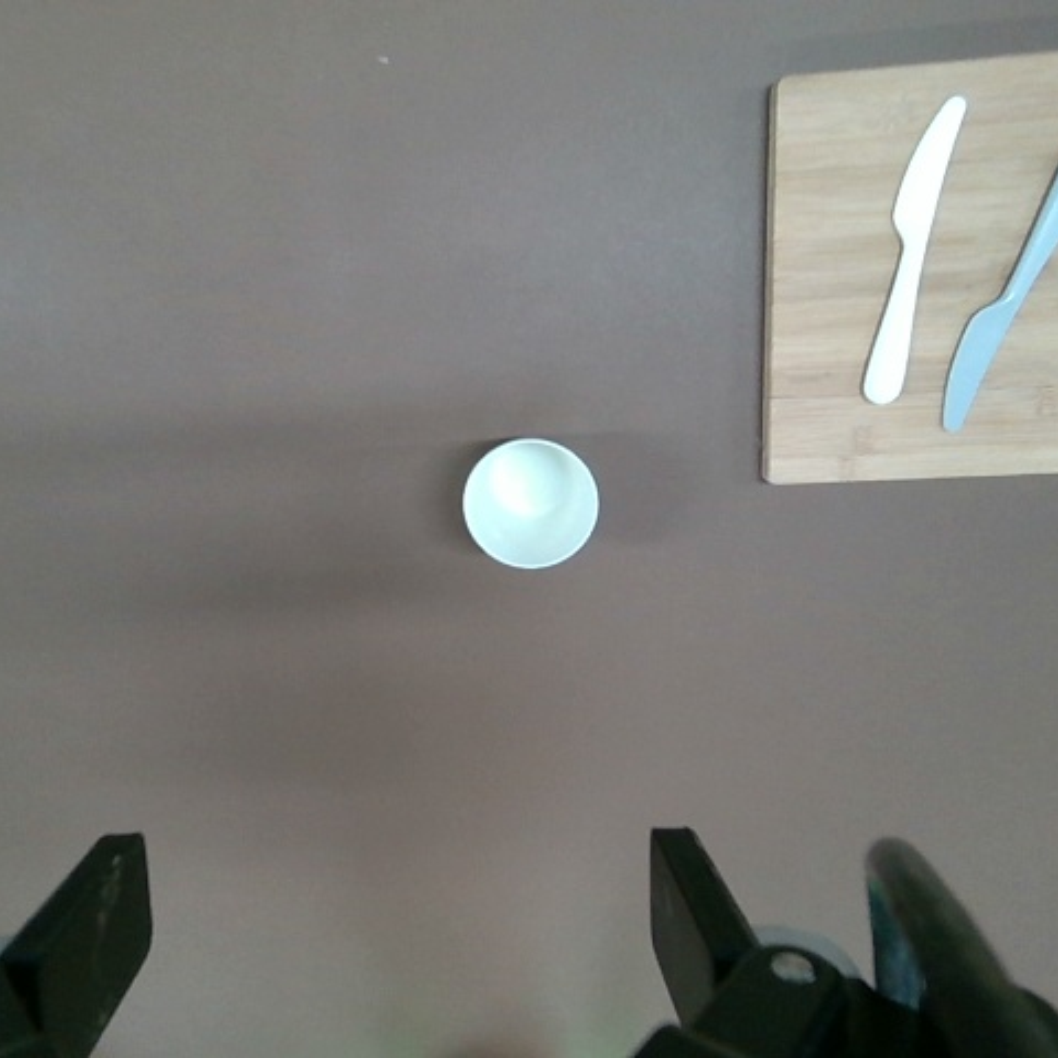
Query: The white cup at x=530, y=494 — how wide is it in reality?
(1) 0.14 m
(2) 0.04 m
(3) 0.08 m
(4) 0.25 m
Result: (3) 0.08 m
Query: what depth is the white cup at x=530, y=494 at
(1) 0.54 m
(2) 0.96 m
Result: (1) 0.54 m
